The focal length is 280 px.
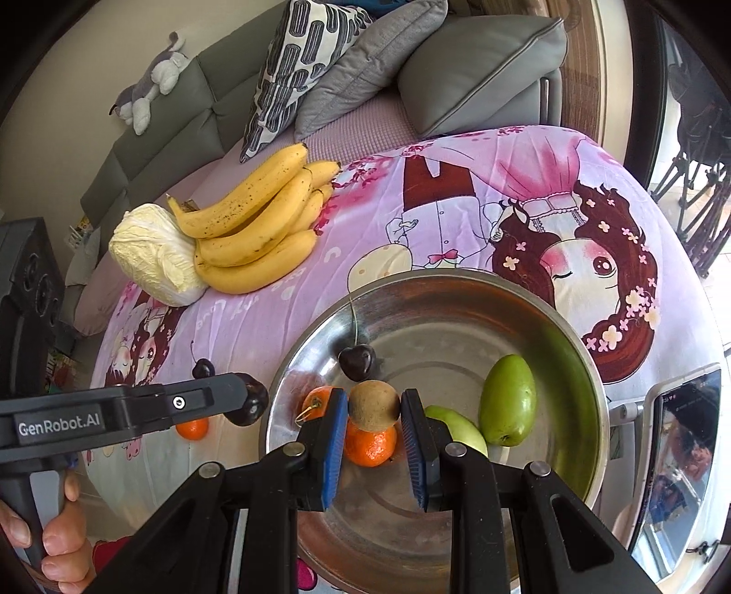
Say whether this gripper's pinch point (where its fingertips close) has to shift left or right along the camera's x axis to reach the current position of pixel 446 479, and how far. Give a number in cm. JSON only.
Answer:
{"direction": "right", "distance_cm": 2.1}

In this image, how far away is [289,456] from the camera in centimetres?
7.6

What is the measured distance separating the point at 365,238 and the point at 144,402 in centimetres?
25.4

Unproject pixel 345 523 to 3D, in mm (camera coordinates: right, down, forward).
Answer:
(-19, 148, 168)

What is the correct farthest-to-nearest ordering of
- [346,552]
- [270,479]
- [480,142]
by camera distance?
[480,142]
[346,552]
[270,479]

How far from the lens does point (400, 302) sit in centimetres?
21.4

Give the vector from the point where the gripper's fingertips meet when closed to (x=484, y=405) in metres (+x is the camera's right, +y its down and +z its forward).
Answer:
(0.068, 0.013, 0.026)

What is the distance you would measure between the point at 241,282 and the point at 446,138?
342 millimetres

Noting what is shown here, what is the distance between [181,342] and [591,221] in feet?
1.68

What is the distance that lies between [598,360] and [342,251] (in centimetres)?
25.9

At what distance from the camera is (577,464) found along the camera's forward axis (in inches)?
4.77

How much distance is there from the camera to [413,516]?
158mm

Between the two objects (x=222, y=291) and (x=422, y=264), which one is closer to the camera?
(x=422, y=264)

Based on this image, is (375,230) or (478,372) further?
(375,230)

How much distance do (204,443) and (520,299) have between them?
0.32 meters

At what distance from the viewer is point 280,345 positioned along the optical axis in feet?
0.85

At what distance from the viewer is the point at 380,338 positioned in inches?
8.85

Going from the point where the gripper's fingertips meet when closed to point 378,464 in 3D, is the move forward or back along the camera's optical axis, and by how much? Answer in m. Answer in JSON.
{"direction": "forward", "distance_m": 0.036}

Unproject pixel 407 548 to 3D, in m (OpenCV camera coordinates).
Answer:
(0.026, 0.156, 0.147)

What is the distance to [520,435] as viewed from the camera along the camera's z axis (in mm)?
137

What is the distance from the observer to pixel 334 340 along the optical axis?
0.725 ft

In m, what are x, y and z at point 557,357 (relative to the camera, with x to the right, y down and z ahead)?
(0.122, 0.023, 0.154)

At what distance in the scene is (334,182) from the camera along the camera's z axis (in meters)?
0.37

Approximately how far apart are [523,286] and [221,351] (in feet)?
1.03

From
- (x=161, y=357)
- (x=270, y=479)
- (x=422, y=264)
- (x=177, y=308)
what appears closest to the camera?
(x=270, y=479)

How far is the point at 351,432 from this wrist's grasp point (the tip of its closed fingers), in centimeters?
5.8
